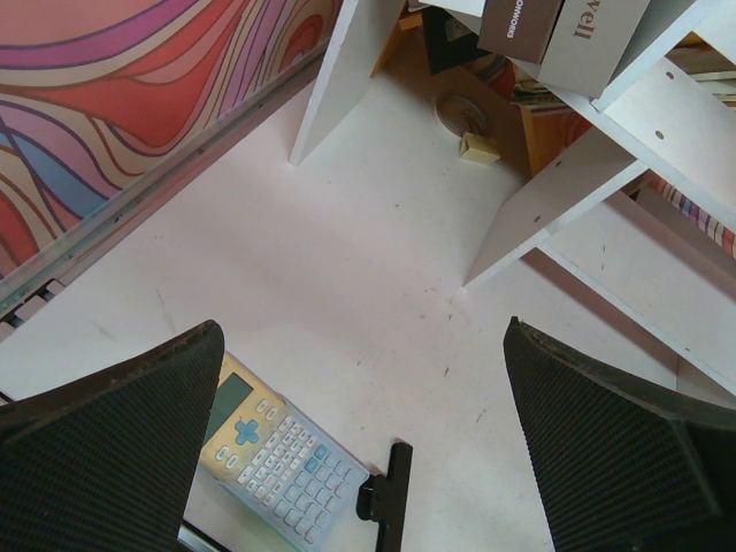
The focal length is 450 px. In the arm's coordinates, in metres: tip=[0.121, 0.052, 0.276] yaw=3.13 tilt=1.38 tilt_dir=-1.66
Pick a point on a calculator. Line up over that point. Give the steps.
Calculator: pixel (267, 453)
Where the gripper would land: (248, 436)
Gap right in the image ≈ 0.016 m
Gap up in the image ≈ -0.012 m
Image right, in the arm's axes = (cos(yaw), sin(yaw)) = (cos(3.13), sin(3.13)) = (-1.000, 0.012)
Image up, in the arm's axes = (-sin(yaw), cos(yaw)) = (-0.012, -1.000)
Move = gap right · image right + gap up · image up = 0.016 · (-1.000, 0.012) + (-0.012) · (-0.012, -1.000) = (-0.016, 0.012) m
New position = tip + move = (0.121, 0.052) + (-0.016, 0.012) = (0.105, 0.064) m
Distance to move = √((-0.016)² + 0.012²) = 0.02000 m
Lined up to begin with (within 0.02 m)? 0.02000 ≥ 0.02, so no
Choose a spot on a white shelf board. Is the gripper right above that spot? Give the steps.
White shelf board: pixel (616, 247)
Where the gripper would land: (248, 436)
Gap right in the image ≈ 0.333 m
Gap up in the image ≈ 0.186 m
Image right, in the arm's axes = (cos(yaw), sin(yaw)) = (cos(3.13), sin(3.13)) = (-1.000, 0.012)
Image up, in the arm's axes = (-sin(yaw), cos(yaw)) = (-0.012, -1.000)
Move = gap right · image right + gap up · image up = 0.333 · (-1.000, 0.012) + 0.186 · (-0.012, -1.000) = (-0.335, -0.182) m
New position = tip + move = (0.121, 0.052) + (-0.335, -0.182) = (-0.214, -0.130) m
Distance to move = √((-0.335)² + (-0.182)²) = 0.381 m
Lined up (within 0.02 m)? 0.381 ≥ 0.02, so no
